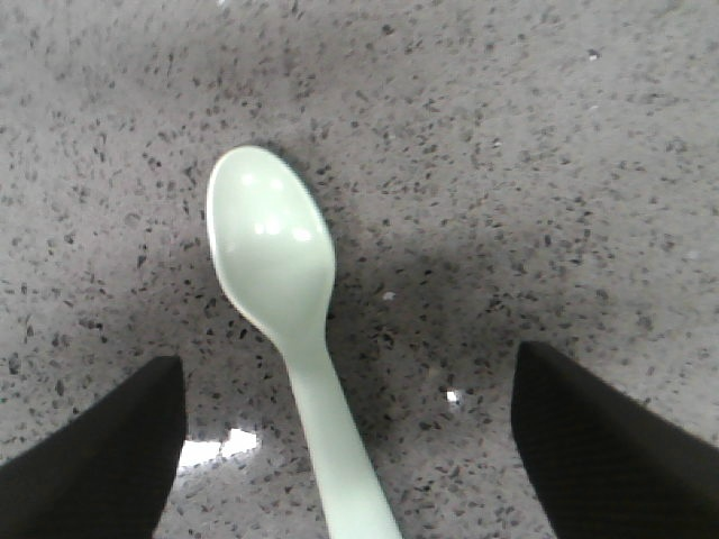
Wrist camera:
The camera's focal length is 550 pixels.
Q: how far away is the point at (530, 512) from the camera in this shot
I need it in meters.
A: Its depth is about 0.179 meters.
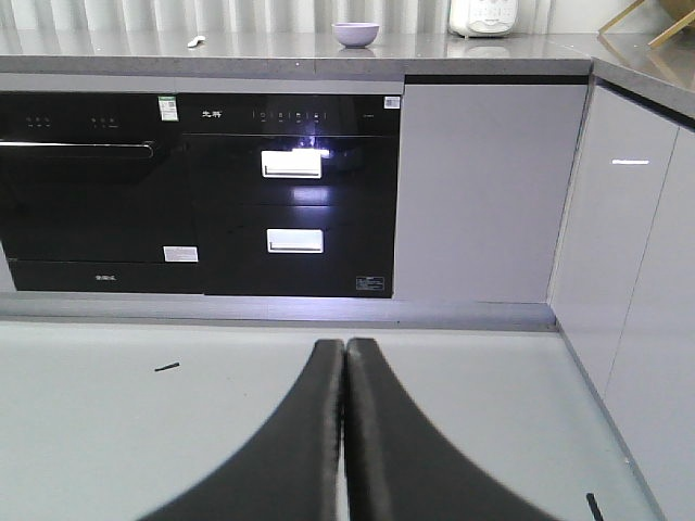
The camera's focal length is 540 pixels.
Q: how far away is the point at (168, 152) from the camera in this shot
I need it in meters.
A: Its depth is about 1.481 meters.
